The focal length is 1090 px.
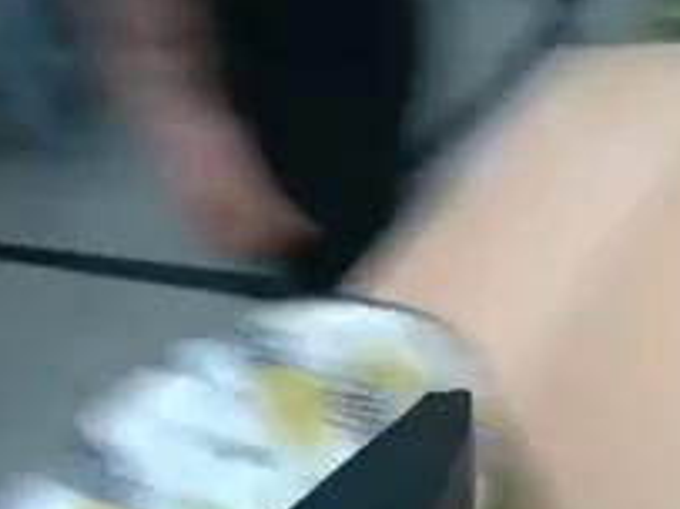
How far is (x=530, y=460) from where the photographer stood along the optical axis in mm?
315

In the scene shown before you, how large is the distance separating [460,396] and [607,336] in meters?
0.252

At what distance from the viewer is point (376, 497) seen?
0.080m

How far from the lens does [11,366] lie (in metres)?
2.416

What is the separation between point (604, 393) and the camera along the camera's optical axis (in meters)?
0.323

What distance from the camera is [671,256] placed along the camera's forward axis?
359 mm

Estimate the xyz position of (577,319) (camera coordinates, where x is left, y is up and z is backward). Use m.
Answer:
(-0.080, -0.022, -0.356)

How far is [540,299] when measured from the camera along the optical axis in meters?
0.374

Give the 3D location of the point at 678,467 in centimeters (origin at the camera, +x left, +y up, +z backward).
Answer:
(-9.3, -5.9, -28.8)

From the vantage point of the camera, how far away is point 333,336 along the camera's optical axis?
246mm

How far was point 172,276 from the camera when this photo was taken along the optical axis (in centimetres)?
244.1

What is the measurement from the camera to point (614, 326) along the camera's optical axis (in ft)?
1.132

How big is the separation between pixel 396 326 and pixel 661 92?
25.8 cm

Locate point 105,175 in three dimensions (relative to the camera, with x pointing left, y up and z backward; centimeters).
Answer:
(62.1, 21.4, -308.8)

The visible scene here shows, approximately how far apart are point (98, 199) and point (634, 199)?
2.678 meters
